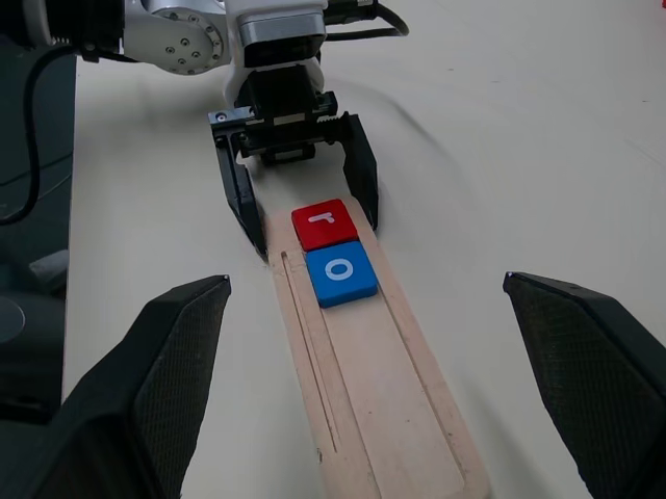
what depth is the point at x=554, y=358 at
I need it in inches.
approx. 3.3 inches

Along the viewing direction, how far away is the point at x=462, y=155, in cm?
approx. 28.9 centimetres

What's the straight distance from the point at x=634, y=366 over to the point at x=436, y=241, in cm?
approx. 17.9 centimetres

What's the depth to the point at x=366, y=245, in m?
approx. 0.229 metres

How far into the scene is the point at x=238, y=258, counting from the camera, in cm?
approx. 23.1 centimetres

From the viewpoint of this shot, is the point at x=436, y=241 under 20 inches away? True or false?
true

